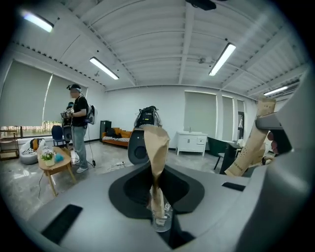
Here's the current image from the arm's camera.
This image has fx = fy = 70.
(1) Between the surface at column 216, row 144 and the surface at column 112, row 146, which is further from where the shot was taken?
Solution: surface at column 112, row 146
(2) Which would the camera see as farther away: the surface at column 201, row 140 or the surface at column 105, row 104?
Solution: surface at column 105, row 104
(3) How far is the surface at column 216, row 144 to the surface at column 112, row 146 (meters)?
Solution: 3.74
(4) I'm wondering how far the surface at column 201, row 140 is from the surface at column 94, row 103. (Unit: meters)
Solution: 4.70
(5) Depth check: which is nearer the camera, the surface at column 195, row 146 or the surface at column 94, row 103?
Solution: surface at column 195, row 146
(6) Estimate the camera's range to the surface at column 183, row 149. (Unit: meters)
Solution: 2.35
